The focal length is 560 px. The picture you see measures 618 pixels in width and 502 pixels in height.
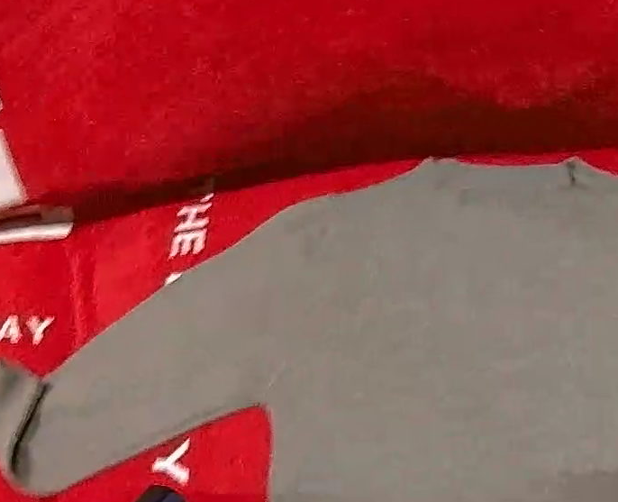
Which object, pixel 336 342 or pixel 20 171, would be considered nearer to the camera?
pixel 336 342

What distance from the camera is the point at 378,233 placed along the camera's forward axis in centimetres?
45.9

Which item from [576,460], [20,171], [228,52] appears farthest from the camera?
[20,171]

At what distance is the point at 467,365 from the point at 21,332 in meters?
0.449

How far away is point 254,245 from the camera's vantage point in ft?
1.589

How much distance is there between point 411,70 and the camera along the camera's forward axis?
39.4 cm

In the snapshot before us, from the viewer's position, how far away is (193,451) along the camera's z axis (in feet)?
1.352

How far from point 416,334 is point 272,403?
121 millimetres

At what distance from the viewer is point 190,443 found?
41.6 centimetres

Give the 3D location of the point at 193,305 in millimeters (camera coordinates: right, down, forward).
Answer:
(-101, 44, 474)

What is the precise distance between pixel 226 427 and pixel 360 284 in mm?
154

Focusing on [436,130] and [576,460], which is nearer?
[576,460]

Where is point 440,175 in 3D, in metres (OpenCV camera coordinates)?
(0.114, -0.068, 0.476)

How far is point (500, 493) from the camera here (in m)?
0.337

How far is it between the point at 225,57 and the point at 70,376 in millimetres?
315

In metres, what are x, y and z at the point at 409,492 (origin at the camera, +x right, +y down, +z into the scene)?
(0.066, 0.166, 0.353)

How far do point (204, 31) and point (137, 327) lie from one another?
0.257 metres

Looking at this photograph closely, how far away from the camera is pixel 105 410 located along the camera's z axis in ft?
1.487

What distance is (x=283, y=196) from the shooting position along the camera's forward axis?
20.34 inches

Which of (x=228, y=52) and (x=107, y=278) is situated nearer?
(x=228, y=52)

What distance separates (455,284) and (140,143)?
0.298 metres

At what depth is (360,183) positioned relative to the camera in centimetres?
50.2

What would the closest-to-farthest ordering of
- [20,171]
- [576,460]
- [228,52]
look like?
1. [576,460]
2. [228,52]
3. [20,171]
